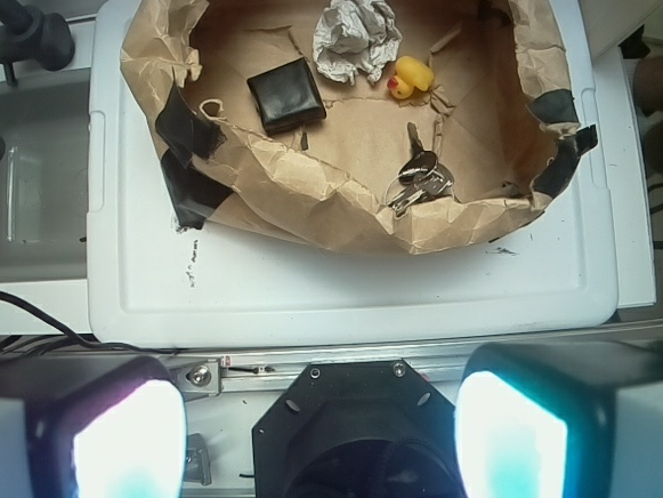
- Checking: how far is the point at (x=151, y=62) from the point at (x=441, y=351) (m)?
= 0.273
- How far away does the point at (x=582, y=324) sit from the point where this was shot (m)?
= 0.297
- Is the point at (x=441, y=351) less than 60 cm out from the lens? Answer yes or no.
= yes
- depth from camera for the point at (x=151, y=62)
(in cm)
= 19.2
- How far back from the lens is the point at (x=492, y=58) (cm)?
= 28.3
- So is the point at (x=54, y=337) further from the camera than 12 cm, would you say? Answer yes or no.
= yes
